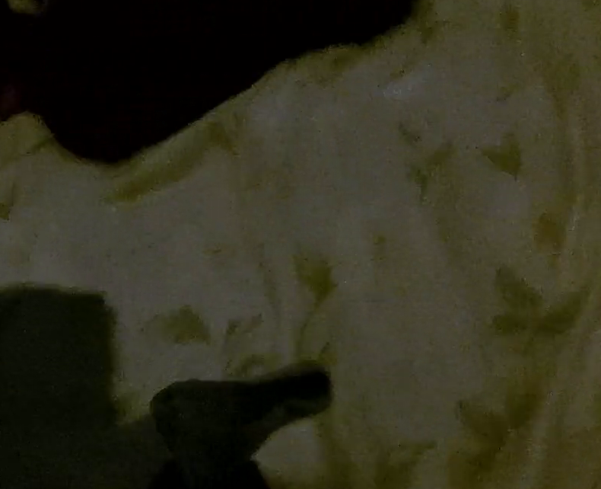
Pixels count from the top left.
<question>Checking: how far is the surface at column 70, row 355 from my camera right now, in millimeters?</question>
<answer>273mm</answer>
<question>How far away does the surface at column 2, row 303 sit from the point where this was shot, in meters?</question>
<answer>0.290m</answer>
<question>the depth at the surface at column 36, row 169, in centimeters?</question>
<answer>37.0cm</answer>
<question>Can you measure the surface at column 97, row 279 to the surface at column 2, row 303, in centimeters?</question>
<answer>5.8cm</answer>
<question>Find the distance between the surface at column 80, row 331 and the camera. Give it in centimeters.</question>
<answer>28.5cm</answer>
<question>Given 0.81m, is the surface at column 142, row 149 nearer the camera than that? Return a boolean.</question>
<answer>true</answer>
